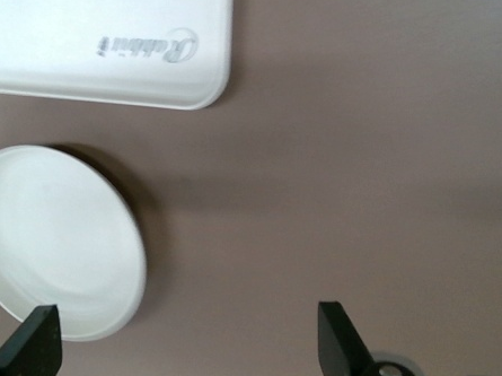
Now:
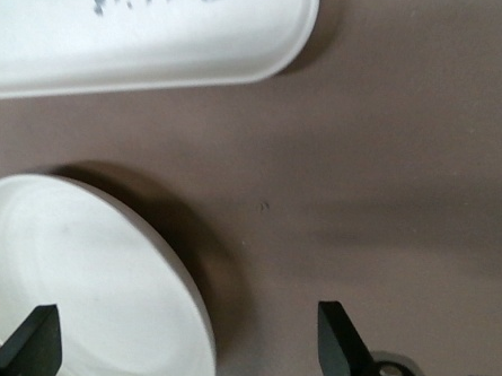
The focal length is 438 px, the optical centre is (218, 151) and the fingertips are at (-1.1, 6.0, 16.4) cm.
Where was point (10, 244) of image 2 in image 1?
out of view
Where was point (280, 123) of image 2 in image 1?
[202, 134]
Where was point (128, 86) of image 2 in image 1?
[111, 100]
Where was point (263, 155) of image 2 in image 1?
[190, 151]
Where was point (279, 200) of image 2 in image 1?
[196, 180]
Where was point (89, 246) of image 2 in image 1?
[62, 202]
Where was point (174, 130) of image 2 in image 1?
[137, 130]
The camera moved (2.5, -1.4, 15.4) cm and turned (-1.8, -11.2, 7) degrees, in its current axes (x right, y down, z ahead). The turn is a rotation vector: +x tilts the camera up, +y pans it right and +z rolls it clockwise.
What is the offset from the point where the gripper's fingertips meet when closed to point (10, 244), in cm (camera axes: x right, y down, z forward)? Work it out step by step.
In image 1: out of view, so can't triangulate
Depth by eye ~ 30.9 cm
Right of the camera = (x - centre x) * depth / focal length = (10 - 218) * 30.9 / 438 = -14.7 cm
Down from the camera = (y - centre y) * depth / focal length = (244 - 151) * 30.9 / 438 = 6.6 cm
From the fingertips = (right, down, depth) - fingertips = (-14.7, 6.6, 30.9) - (-1.1, 6.0, 16.4) = (-13.6, 0.6, 14.5) cm
Would closing now pinch that exact spot? no
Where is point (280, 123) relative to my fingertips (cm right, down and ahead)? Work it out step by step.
In image 1: (202, 134)
Lens distortion: small
With the camera's turn undone = (202, 134) rotated by (1.8, 11.2, -7) degrees = (285, 117)
Shift in y = 117 - 123 = -6 px, too small to triangulate
Depth by eye ~ 20.1 cm
Right of the camera = (x - centre x) * depth / focal length = (280 - 218) * 20.1 / 438 = 2.8 cm
Down from the camera = (y - centre y) * depth / focal length = (123 - 151) * 20.1 / 438 = -1.3 cm
From the fingertips = (right, down, depth) - fingertips = (2.8, -1.3, 20.1) - (-1.1, 6.0, 16.4) = (3.9, -7.3, 3.7) cm
Would closing now pinch that exact spot? no
